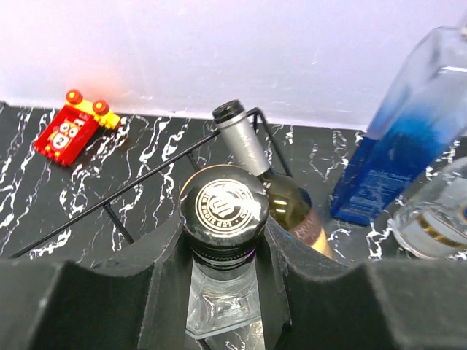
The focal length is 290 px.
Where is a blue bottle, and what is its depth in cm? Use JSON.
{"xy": [420, 117], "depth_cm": 24.6}
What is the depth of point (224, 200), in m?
0.11
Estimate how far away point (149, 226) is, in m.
0.45
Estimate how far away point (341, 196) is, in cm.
40.0
